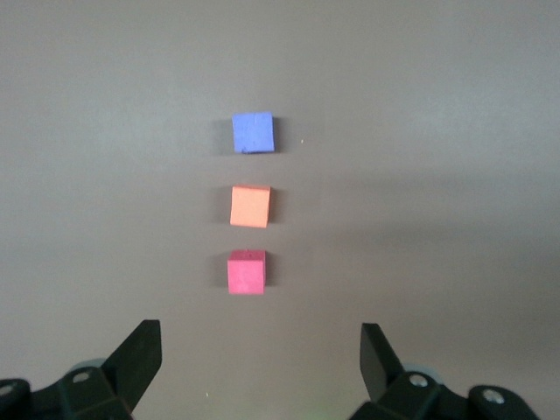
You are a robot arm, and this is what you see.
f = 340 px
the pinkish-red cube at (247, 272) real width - 66mm
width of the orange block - 62mm
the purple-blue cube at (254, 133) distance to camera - 529mm
